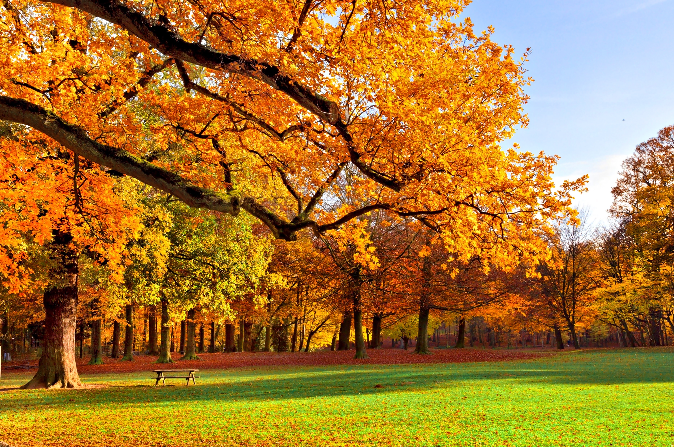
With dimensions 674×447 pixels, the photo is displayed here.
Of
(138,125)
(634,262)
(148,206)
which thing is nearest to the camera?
(138,125)

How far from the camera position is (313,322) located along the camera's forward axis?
183 ft

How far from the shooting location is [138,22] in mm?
8083

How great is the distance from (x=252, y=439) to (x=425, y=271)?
85.3 ft

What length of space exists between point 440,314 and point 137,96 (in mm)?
29317

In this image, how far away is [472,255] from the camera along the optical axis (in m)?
11.6

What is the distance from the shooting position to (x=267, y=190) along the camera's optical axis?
64.0 ft

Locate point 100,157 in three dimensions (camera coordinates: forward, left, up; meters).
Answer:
(8.59, 3.43, 0.95)

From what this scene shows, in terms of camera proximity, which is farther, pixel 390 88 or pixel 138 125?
pixel 138 125

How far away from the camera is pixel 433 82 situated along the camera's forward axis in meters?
11.8

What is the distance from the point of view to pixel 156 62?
49.6 ft

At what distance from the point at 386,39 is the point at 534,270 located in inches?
249

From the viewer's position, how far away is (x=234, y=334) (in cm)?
5506

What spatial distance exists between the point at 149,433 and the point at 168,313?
16779mm

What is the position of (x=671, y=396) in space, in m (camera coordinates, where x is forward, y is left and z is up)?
(13.55, -7.60, -3.93)

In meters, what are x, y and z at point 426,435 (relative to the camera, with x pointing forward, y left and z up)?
(9.42, -1.42, -3.38)

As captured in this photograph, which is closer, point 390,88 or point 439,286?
point 390,88

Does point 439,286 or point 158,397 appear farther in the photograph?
point 439,286

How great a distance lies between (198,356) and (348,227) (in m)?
28.8

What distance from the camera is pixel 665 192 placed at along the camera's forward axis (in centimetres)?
3938

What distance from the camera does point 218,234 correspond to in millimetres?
23833

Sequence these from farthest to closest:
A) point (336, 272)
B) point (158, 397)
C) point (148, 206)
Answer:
point (336, 272), point (148, 206), point (158, 397)

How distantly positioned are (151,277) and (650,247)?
32102 mm
